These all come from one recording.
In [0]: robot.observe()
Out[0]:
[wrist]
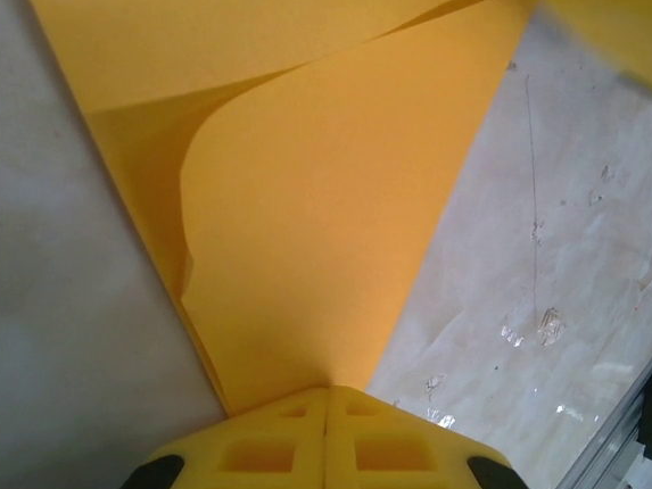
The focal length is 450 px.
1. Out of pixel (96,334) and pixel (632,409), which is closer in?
pixel (96,334)
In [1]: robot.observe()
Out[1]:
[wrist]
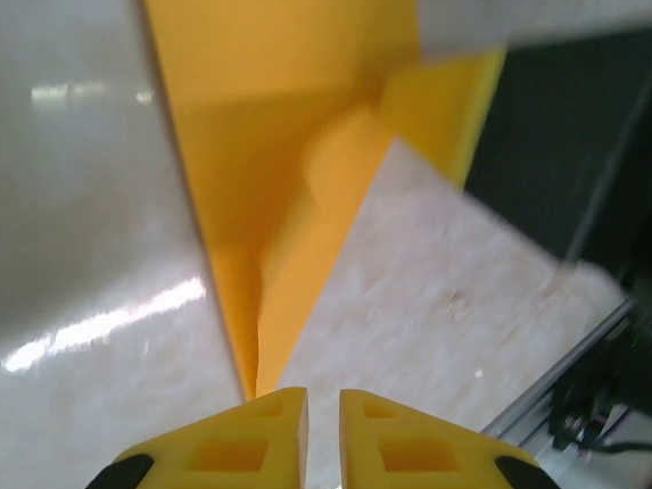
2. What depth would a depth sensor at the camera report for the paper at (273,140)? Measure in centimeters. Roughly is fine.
13
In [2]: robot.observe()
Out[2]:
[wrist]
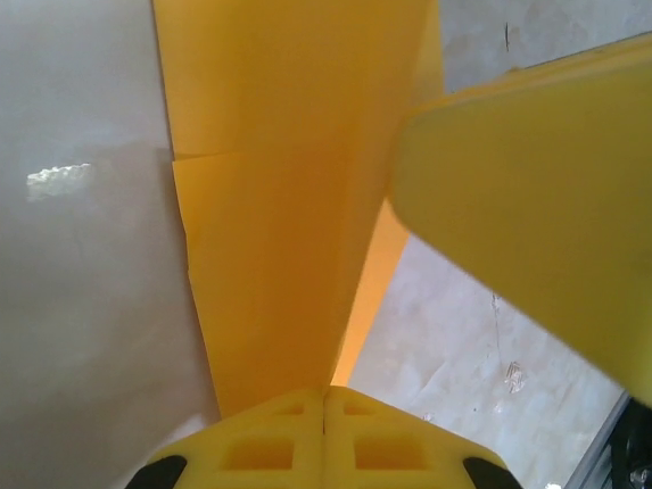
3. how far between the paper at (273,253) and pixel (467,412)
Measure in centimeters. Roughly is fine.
12
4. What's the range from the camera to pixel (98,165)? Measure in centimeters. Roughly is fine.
8
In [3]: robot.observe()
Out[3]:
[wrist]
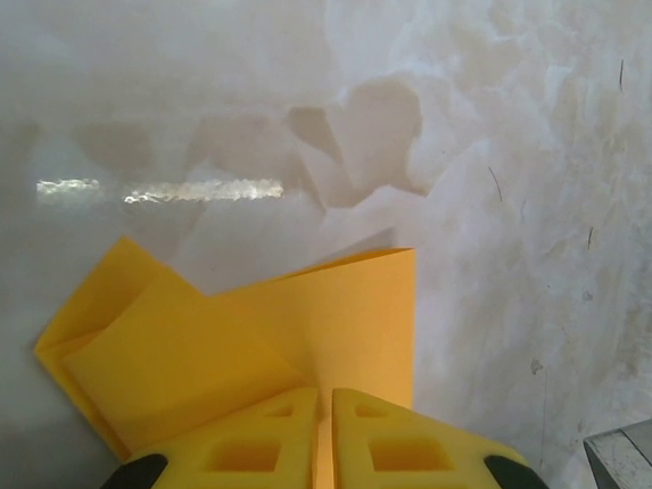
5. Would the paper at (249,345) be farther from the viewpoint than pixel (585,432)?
no
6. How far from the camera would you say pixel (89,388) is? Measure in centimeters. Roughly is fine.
6
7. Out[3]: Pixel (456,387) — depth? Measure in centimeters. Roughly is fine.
14
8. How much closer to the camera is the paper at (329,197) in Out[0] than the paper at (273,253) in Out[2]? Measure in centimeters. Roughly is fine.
3
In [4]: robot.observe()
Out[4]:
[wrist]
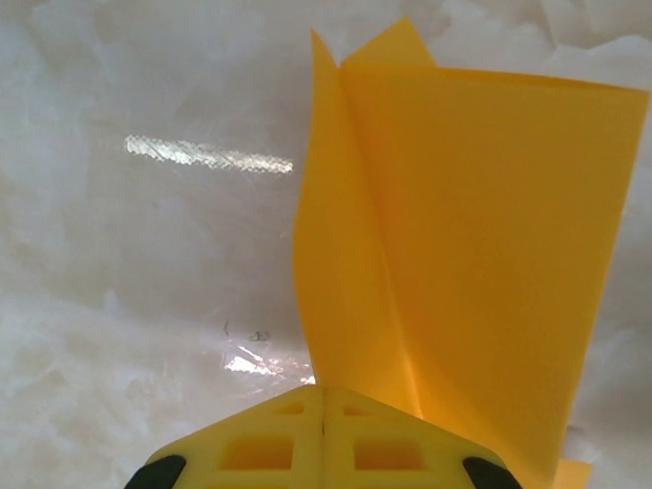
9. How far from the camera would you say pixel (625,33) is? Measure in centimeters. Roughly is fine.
11
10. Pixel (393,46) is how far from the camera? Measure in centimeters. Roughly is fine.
11
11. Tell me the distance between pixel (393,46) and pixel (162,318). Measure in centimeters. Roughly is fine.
10
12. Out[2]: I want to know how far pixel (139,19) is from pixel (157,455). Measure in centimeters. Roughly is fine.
8
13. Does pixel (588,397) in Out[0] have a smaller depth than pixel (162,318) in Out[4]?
no
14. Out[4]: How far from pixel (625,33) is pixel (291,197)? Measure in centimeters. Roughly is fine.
9
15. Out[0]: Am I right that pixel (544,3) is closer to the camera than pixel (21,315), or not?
no
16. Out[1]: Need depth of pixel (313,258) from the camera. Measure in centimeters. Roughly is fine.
16
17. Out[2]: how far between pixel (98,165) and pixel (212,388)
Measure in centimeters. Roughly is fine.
5
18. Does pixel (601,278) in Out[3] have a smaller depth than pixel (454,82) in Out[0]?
no
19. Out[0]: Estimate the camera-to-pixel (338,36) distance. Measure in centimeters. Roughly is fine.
7
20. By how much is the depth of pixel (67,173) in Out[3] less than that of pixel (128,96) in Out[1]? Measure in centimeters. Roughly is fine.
5
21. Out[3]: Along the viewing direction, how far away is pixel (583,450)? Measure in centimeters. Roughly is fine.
24
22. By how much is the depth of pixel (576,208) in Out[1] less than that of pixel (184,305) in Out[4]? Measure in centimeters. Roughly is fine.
3
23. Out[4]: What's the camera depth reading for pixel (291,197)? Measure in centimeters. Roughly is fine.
12
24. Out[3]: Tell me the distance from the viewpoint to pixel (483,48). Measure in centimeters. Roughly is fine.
12
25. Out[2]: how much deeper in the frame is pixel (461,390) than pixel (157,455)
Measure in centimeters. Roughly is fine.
11
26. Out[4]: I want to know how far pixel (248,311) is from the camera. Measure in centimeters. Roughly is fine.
13
